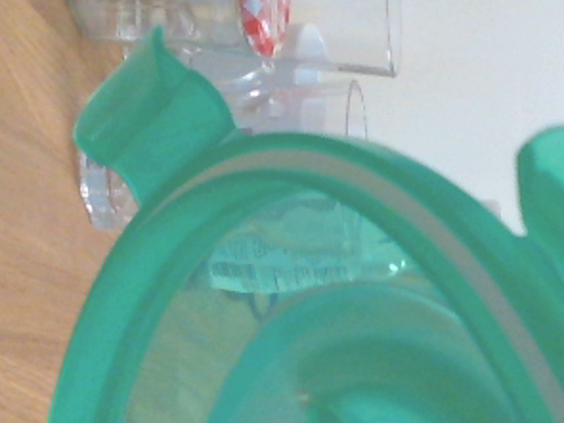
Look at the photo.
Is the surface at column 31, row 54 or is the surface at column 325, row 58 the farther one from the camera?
surface at column 325, row 58

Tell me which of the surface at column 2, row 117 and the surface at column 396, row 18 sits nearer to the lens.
surface at column 2, row 117

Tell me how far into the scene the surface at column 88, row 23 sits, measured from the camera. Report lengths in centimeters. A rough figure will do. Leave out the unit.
58

